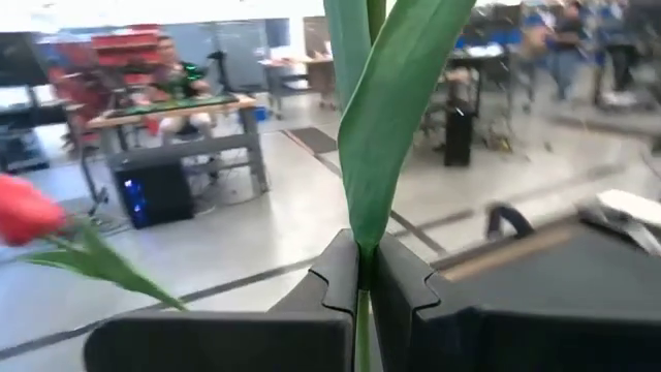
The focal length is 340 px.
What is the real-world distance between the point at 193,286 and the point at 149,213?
3.839 ft

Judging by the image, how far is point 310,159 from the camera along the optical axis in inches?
165.98

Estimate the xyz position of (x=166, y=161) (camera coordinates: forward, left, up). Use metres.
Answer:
(2.884, 1.434, 0.235)

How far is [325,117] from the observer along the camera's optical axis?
5.686 metres

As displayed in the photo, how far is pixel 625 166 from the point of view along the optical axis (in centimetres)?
317.4

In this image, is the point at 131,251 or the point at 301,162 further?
the point at 301,162

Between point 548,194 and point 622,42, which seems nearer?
point 548,194

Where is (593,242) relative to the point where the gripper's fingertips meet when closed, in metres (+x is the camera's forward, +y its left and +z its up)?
(0.483, -0.456, -0.076)

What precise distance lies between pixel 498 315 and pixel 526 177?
358.2cm

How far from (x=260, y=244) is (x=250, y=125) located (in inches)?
53.20

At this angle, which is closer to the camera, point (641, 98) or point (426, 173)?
point (426, 173)

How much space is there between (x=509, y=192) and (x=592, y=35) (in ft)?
10.803

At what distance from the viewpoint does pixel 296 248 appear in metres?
2.403

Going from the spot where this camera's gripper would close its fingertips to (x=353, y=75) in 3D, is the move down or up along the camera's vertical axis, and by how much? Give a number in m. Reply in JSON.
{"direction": "up", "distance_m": 0.048}

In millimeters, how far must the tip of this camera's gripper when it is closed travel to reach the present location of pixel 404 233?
2400

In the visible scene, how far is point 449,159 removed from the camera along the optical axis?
3554mm

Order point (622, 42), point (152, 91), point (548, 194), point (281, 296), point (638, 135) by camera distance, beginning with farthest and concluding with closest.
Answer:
1. point (622, 42)
2. point (638, 135)
3. point (152, 91)
4. point (548, 194)
5. point (281, 296)

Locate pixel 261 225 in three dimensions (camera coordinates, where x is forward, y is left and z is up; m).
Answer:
(2.769, 0.585, -0.304)

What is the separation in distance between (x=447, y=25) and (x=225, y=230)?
9.350ft

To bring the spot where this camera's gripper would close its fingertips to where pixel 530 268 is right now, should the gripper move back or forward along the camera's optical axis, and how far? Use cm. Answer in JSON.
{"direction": "forward", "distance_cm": 43.8}

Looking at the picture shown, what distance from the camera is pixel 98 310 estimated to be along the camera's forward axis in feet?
6.426

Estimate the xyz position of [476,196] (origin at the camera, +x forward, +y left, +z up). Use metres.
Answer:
(2.863, -1.234, -0.068)

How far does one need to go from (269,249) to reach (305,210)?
63.1cm

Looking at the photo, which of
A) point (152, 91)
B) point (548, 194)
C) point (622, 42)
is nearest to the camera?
point (548, 194)

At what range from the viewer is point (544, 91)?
15.850 ft

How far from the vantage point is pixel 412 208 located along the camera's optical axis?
2.770 meters

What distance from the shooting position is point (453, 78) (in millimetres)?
3761
